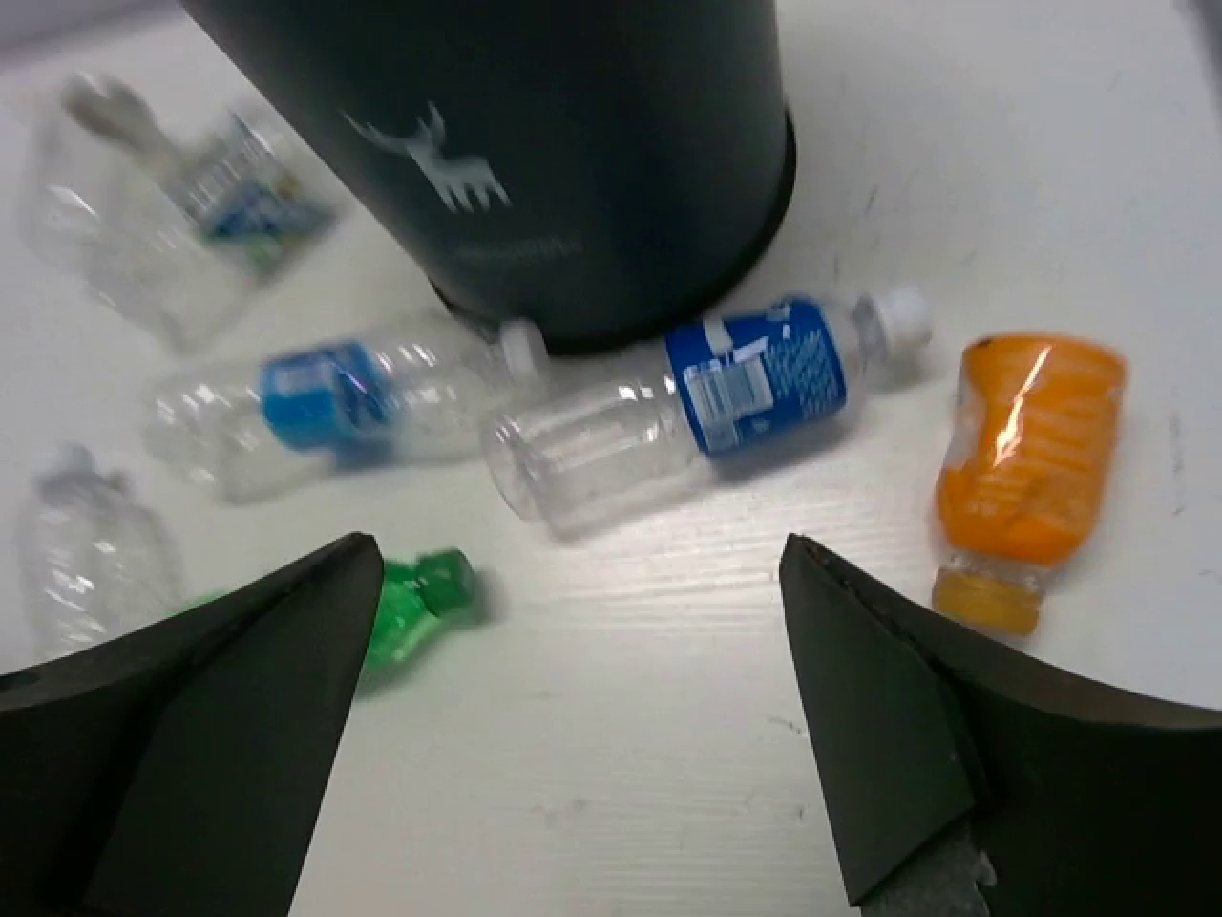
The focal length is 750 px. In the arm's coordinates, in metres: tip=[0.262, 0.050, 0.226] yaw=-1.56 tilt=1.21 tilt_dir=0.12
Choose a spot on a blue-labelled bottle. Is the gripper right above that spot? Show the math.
Blue-labelled bottle: at (579, 453)
Going straight down, the gripper lands at: (726, 643)
Gap right in the picture ≈ -0.073 m
Gap up in the picture ≈ 0.098 m
Picture right, in the arm's axes = (cos(yaw), sin(yaw)) = (cos(-1.56), sin(-1.56)) = (0.011, -1.000)
Picture up, in the arm's axes = (-sin(yaw), cos(yaw)) = (1.000, 0.011)
Move = gap right × picture right + gap up × picture up = -0.073 × (0.011, -1.000) + 0.098 × (1.000, 0.011) = (0.097, 0.074) m
Target = tip + move = (0.262, 0.050) + (0.097, 0.074) = (0.359, 0.124) m
Length of the move = √(0.097² + 0.074²) = 0.122 m
Lined up (within 0.02 m)? 0.122 ≥ 0.02, so no
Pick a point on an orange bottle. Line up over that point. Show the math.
Orange bottle: at (1028, 457)
Going straight down, the gripper lands at: (726, 643)
Gap right in the picture ≈ 0.125 m
Gap up in the picture ≈ 0.063 m
Picture right, in the arm's axes = (cos(yaw), sin(yaw)) = (cos(-1.56), sin(-1.56)) = (0.011, -1.000)
Picture up, in the arm's axes = (-sin(yaw), cos(yaw)) = (1.000, 0.011)
Move = gap right × picture right + gap up × picture up = 0.125 × (0.011, -1.000) + 0.063 × (1.000, 0.011) = (0.064, -0.124) m
Target = tip + move = (0.262, 0.050) + (0.064, -0.124) = (0.326, -0.074) m
Length of the move = √(0.064² + (-0.124)²) = 0.140 m
Lined up to begin with (within 0.02 m)? 0.140 ≥ 0.02, so no
